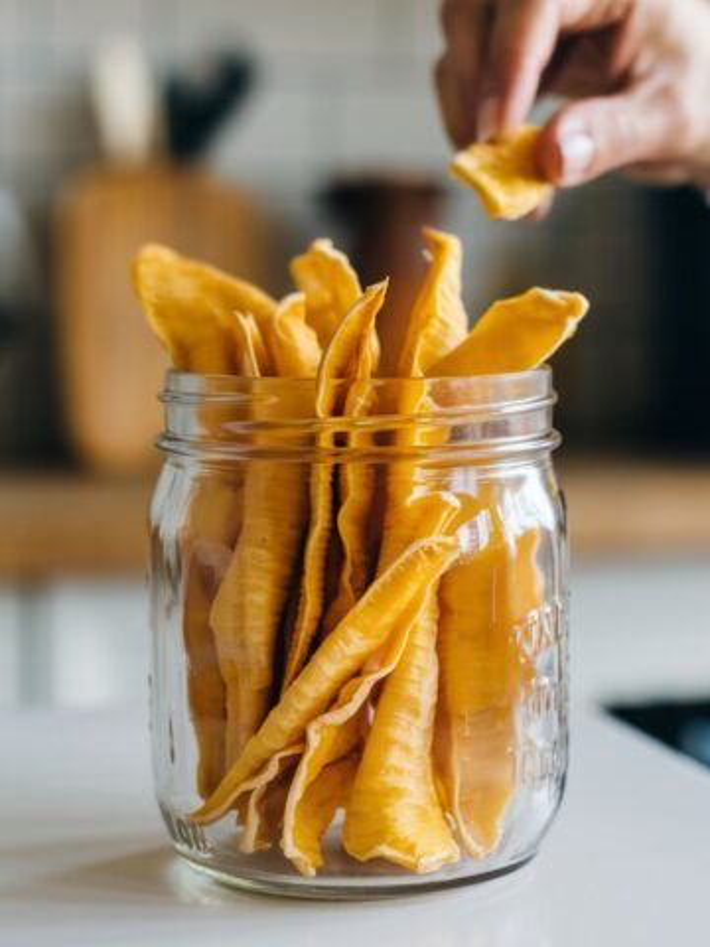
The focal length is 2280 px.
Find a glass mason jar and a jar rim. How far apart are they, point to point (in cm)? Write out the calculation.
Glass mason jar: at (359, 630), depth ≈ 50.0 cm
Jar rim: at (379, 425), depth ≈ 50.6 cm
Gap across the image ≈ 4.5 cm
Depth gap = 50.6 - 50.0 = 0.6 cm
Distance = √(gap across the image² + depth gap²) = √(4.5² + 0.6²) = 4.5 cm
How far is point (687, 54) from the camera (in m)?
0.744
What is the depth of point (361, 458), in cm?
51.0
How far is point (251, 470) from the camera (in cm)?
52.2
